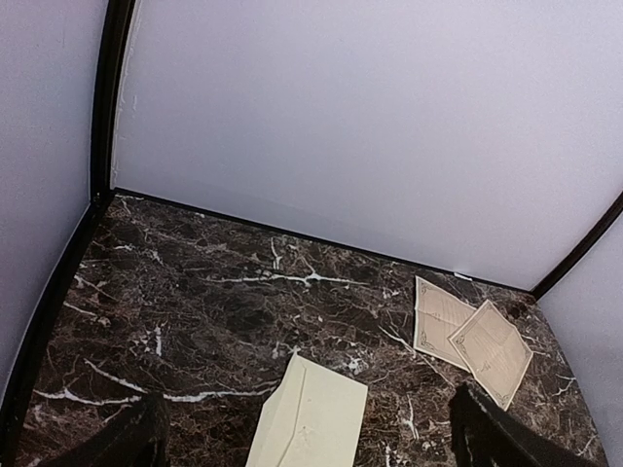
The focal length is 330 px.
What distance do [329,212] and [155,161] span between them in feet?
1.055

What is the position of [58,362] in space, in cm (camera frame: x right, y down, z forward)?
(-26.8, 13.9, 28.0)

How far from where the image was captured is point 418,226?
656 millimetres

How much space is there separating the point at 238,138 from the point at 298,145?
0.309 ft

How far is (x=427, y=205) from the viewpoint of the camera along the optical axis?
2.045 feet

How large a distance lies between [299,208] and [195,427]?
405 mm

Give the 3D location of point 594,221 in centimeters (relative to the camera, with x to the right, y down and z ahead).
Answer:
(84.4, -4.0, 71.3)

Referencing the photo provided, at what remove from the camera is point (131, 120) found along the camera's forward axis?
17.95 inches

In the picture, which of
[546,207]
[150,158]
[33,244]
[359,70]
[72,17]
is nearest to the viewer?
[72,17]

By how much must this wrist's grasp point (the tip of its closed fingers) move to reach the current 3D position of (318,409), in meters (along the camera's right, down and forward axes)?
(0.017, 0.159, 0.280)

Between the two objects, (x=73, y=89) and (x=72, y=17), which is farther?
(x=73, y=89)

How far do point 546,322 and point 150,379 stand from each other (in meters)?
0.978

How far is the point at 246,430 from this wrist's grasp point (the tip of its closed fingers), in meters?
0.288

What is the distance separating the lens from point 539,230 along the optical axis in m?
0.707

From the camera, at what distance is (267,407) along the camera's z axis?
31.2cm

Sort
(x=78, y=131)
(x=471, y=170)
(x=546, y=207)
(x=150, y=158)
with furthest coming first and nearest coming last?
(x=546, y=207), (x=471, y=170), (x=150, y=158), (x=78, y=131)

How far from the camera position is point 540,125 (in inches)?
20.27

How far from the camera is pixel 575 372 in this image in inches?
26.57

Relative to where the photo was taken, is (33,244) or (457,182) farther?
(457,182)

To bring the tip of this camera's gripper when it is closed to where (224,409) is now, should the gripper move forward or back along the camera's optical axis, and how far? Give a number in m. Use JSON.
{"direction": "forward", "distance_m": 0.238}

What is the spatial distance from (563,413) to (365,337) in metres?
0.544

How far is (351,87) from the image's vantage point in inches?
18.12

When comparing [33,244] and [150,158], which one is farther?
[150,158]

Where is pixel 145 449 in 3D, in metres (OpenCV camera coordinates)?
(-0.047, 0.063, 0.077)

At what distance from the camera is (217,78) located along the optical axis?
17.07 inches

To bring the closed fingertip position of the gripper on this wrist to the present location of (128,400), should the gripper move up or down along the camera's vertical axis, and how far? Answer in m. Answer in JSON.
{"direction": "down", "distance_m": 0.121}

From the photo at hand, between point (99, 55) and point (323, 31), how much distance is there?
0.314 metres
